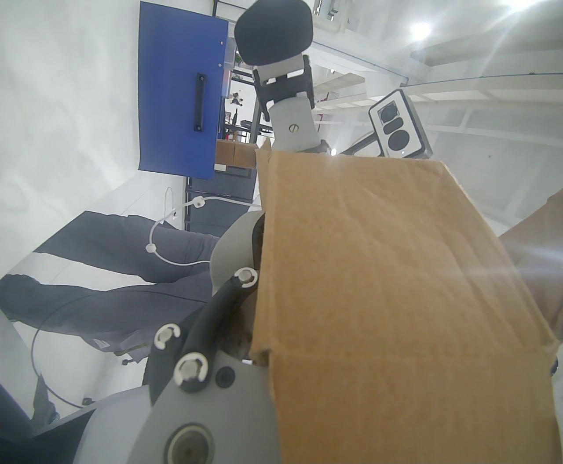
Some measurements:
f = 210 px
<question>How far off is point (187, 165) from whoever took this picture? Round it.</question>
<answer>Around 62 centimetres.</answer>
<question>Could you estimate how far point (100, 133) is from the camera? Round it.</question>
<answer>Around 34 centimetres.</answer>
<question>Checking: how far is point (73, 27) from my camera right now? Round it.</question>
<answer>Around 22 centimetres.</answer>
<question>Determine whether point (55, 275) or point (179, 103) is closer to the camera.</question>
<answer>Point (179, 103).</answer>
